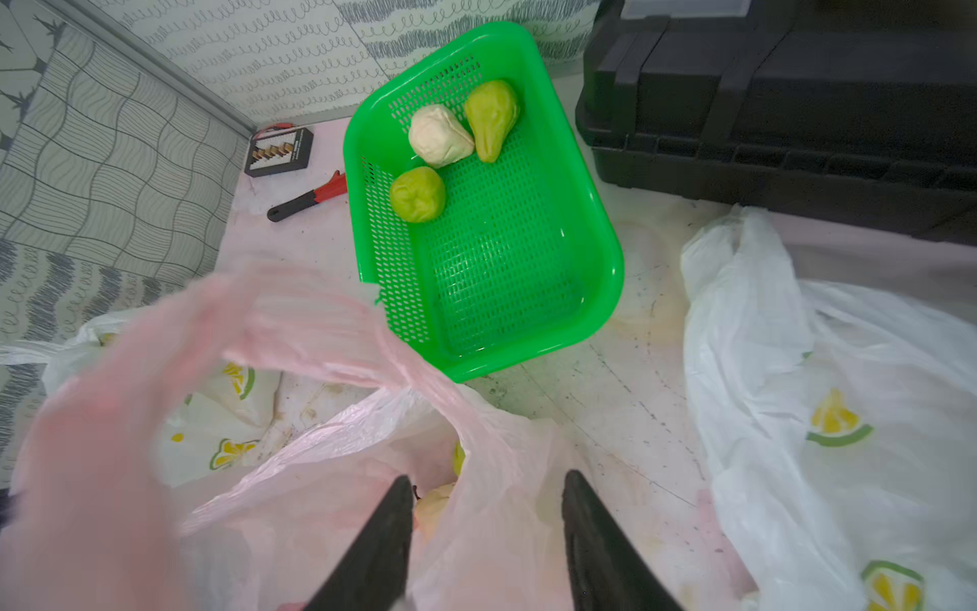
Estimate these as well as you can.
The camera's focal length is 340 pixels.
fingertips to the green basket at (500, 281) along approach axis:
331 millimetres
the green basket L/R of the fingertips:
right
